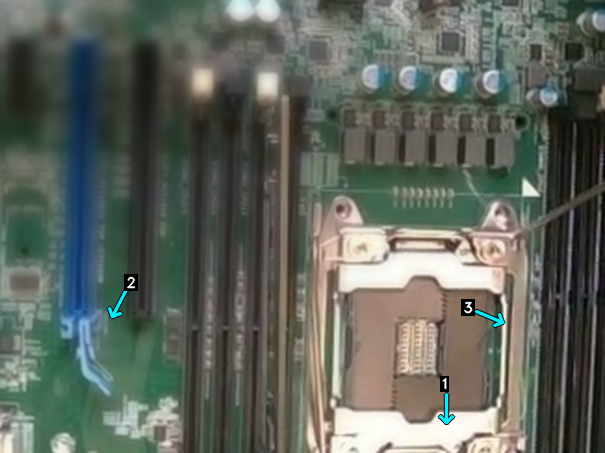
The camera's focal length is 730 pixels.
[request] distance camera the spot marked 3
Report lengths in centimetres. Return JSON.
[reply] {"estimate_cm": 26.3}
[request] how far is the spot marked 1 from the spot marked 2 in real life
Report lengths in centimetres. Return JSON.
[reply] {"estimate_cm": 12.2}
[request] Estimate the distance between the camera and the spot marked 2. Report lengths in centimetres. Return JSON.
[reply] {"estimate_cm": 24.6}
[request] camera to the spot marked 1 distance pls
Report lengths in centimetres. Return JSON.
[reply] {"estimate_cm": 26.4}
